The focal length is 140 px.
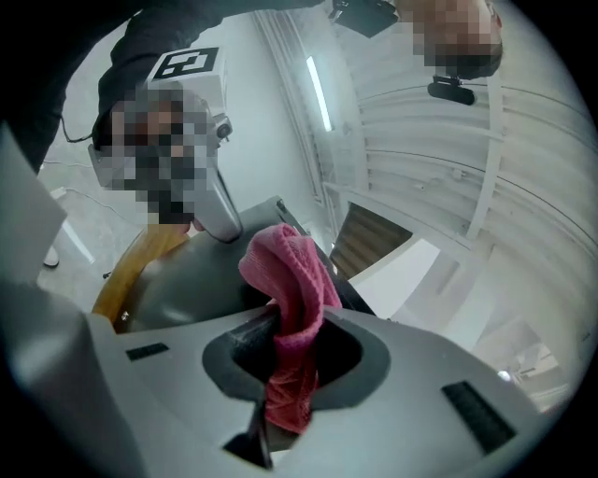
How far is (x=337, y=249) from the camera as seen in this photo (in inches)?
117.67

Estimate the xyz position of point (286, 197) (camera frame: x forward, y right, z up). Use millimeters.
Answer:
(3526, -277, 986)

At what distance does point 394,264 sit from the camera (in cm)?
136.5

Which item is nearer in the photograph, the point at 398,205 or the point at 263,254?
the point at 263,254

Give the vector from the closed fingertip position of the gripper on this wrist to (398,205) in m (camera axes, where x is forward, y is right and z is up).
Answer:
(1.497, 1.334, 0.449)

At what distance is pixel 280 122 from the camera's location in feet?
8.560

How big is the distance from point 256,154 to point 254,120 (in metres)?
0.733

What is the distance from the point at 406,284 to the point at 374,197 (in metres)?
1.593

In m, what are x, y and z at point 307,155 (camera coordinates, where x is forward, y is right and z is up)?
(2.888, 0.237, 1.793)

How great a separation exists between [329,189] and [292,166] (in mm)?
1038

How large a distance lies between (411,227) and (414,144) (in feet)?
3.219

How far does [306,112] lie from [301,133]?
25.06 inches

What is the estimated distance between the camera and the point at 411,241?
1.398 metres

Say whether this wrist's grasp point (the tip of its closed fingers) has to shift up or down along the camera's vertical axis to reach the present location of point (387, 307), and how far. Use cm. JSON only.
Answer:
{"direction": "down", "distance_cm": 130.4}

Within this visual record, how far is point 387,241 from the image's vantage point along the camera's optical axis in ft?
6.577

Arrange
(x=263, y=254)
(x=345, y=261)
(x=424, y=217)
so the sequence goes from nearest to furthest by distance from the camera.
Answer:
(x=263, y=254) < (x=424, y=217) < (x=345, y=261)

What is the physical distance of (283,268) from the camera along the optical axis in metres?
0.095

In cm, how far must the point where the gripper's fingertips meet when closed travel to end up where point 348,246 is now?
283.0

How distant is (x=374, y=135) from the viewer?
1573 mm

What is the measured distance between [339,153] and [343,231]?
5.154 feet

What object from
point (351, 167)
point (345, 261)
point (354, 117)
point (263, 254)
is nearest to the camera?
point (263, 254)

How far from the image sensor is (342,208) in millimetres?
2897

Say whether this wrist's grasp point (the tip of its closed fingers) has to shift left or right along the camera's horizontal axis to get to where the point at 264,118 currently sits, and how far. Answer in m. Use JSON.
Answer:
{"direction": "left", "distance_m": 0.681}

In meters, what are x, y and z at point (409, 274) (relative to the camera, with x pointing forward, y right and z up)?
(1.790, 1.719, -0.582)

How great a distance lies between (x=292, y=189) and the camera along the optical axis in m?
3.475

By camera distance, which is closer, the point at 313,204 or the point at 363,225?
the point at 363,225

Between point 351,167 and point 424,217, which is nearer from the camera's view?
point 424,217
